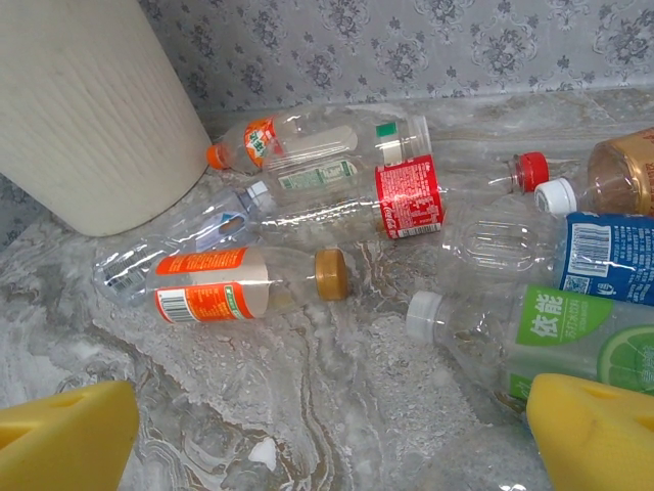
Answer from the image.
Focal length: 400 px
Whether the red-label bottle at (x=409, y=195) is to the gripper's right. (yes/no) yes
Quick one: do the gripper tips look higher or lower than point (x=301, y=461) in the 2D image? The gripper tips are higher in the 2D image.
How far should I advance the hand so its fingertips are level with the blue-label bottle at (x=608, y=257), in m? Roughly 0.119 m ahead of the tips.
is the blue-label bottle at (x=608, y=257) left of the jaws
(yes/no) no
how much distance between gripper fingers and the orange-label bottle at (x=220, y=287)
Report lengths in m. It's 0.225 m.
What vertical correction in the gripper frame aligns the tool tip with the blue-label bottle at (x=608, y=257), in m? The gripper should go 0.024 m down.
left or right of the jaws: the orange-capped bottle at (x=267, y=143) Hmm, left.
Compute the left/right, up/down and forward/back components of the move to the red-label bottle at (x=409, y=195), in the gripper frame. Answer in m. The gripper should go 0.061 m right, 0.023 m down and 0.220 m forward.
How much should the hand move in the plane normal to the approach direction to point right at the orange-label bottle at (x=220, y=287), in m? Move 0.082 m left and 0.086 m down.
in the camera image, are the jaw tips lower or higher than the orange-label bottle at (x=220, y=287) The jaw tips are lower in the camera image.
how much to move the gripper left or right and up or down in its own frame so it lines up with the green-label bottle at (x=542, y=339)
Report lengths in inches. Go 4.2 in right and 2.2 in down.
